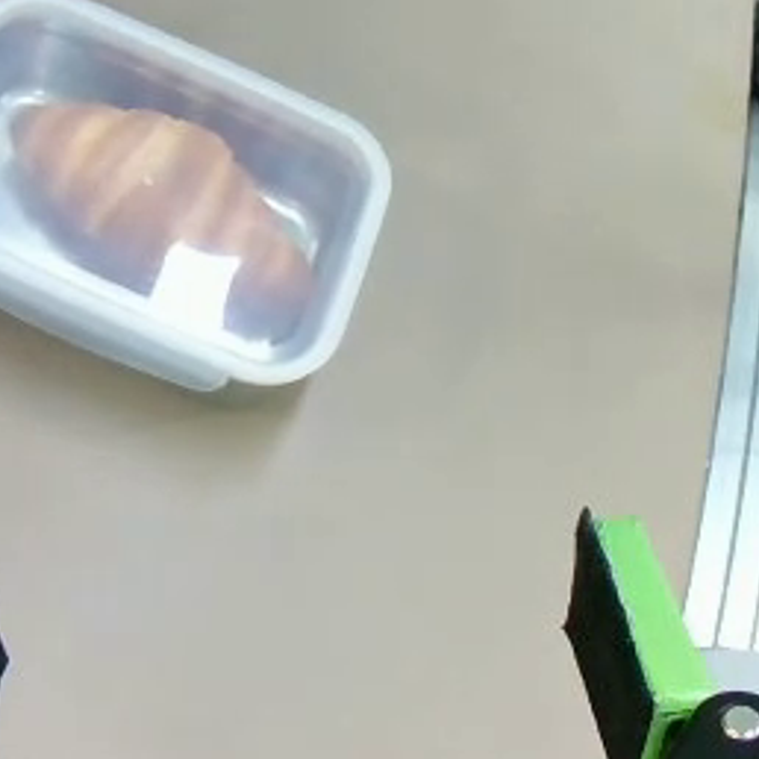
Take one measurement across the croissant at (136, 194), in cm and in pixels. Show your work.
Real span ≈ 14.2 cm
Edges: (13, 143), (309, 266)
Span in pixels = √((309 - 13)² + (266 - 143)²) = 321 px
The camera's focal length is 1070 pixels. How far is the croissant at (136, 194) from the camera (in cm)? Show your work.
Depth = focal length · real span / span in pixels = 1070 · 14.2 / 321 = 47.3 cm
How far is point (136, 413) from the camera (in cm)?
43.5
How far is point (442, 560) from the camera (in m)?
0.439
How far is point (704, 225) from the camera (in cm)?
57.0
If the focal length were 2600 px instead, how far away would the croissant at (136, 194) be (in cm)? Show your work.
Depth = focal length · real span / span in pixels = 2600 · 14.2 / 321 = 115.0 cm
